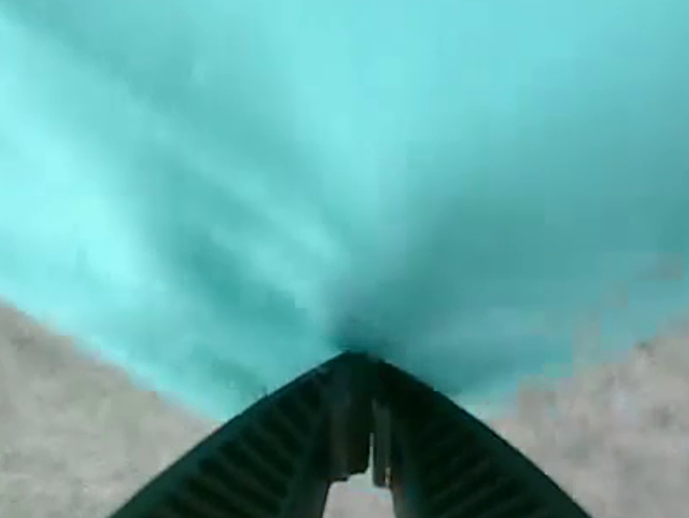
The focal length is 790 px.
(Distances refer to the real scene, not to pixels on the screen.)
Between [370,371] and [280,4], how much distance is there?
0.192 feet

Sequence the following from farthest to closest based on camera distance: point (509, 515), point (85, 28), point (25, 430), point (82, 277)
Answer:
point (25, 430) > point (82, 277) > point (85, 28) > point (509, 515)

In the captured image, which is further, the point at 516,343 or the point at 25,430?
the point at 25,430

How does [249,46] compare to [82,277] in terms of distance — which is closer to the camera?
[249,46]

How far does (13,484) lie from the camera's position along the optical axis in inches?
8.49

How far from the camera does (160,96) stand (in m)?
0.121

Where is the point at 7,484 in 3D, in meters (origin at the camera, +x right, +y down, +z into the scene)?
(-0.088, 0.059, 0.216)

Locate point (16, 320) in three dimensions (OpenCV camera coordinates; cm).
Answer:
(-6.7, 1.3, 16.7)

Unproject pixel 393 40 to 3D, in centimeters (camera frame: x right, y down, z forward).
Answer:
(0.7, -3.1, 11.1)

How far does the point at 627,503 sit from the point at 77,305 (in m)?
0.128

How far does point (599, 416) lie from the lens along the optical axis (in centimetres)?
15.9

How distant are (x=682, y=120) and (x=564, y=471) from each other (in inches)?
3.57

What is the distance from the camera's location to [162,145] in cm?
12.6

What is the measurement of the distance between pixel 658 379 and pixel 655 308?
1.9 cm

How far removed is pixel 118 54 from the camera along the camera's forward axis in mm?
121

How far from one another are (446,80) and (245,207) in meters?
0.040

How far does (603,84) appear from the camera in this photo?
112 mm

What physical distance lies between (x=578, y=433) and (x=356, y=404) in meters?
0.064

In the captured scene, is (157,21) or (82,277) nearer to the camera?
(157,21)

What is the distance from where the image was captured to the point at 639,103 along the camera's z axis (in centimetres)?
11.3

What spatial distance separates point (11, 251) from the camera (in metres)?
0.153

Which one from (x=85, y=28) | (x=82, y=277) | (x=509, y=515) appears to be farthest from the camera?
(x=82, y=277)

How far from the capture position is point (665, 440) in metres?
0.161
